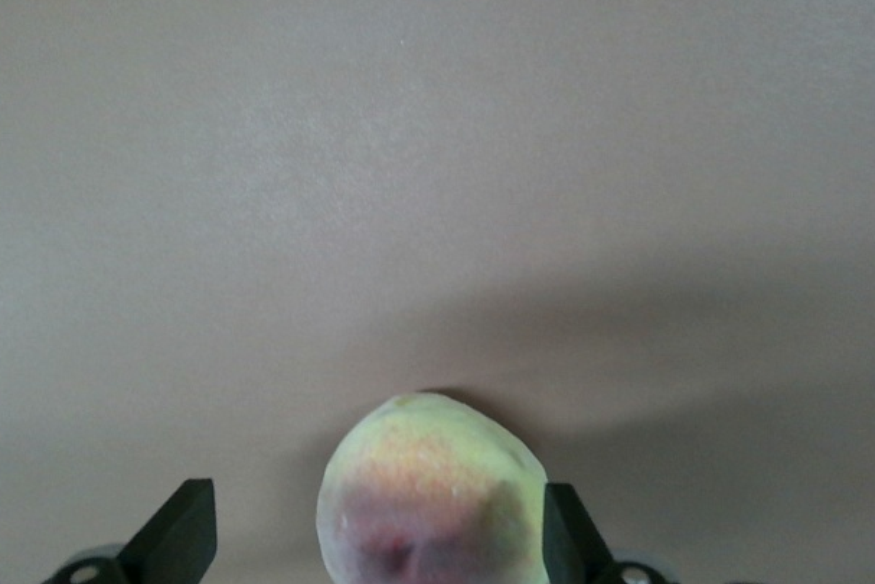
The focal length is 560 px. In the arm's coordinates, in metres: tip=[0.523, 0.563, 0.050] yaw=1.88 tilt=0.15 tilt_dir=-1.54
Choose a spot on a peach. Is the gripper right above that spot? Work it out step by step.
Peach: pixel (431, 514)
Going straight down, the gripper lands at: (383, 495)
Offset right in the picture ≈ 0.015 m
Offset up in the picture ≈ -0.004 m
Picture right, in the arm's axes = (cos(yaw), sin(yaw)) = (cos(1.88), sin(1.88)) = (-0.304, 0.953)
Picture up, in the arm's axes = (-sin(yaw), cos(yaw)) = (-0.953, -0.304)
Move = offset right · picture right + offset up · picture up = 0.015 · (-0.304, 0.953) + (-0.004) · (-0.953, -0.304) = (-0.001, 0.016) m
Goal = tip + move = (0.523, 0.563) + (-0.001, 0.016) = (0.522, 0.579) m
Length of the move = √((-0.001)² + 0.016²) = 0.016 m
Lined up (within 0.02 m)? 0.016 < 0.02, so yes
